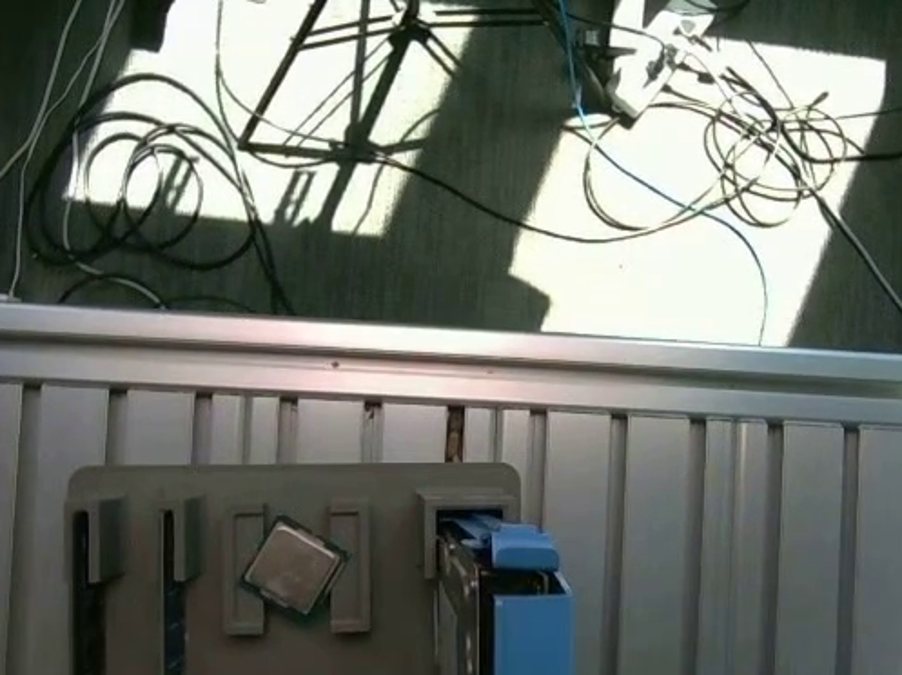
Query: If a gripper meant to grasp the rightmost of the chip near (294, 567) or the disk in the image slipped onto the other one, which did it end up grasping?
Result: the chip
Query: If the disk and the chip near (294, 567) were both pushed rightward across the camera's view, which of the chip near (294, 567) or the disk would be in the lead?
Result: the disk
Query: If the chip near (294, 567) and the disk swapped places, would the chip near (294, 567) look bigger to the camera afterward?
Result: yes
